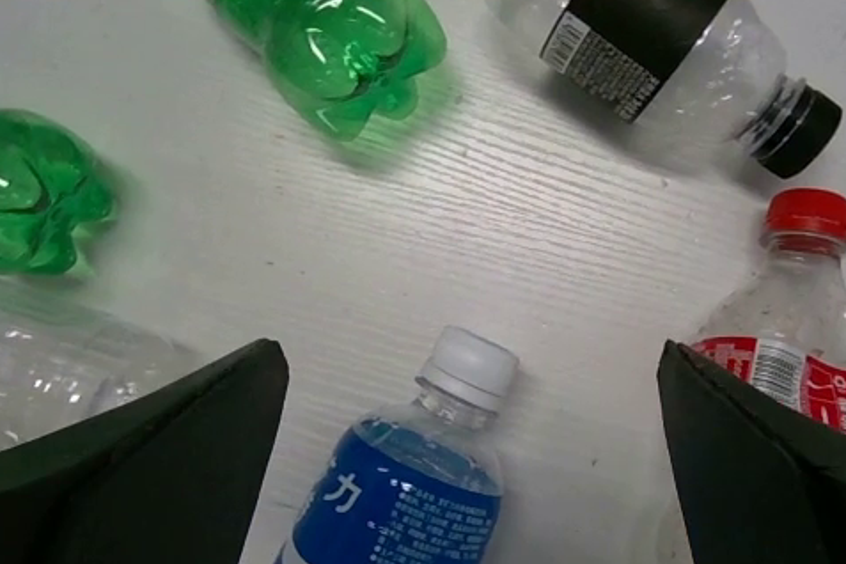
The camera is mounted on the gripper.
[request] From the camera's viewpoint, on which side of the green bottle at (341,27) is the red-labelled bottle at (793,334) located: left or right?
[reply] Right
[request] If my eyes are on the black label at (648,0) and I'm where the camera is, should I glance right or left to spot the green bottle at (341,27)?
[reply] Left
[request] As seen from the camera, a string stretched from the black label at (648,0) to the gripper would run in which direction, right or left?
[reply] Left
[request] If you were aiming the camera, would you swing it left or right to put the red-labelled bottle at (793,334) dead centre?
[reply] Right
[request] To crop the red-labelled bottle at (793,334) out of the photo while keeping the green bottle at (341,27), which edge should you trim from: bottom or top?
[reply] Bottom
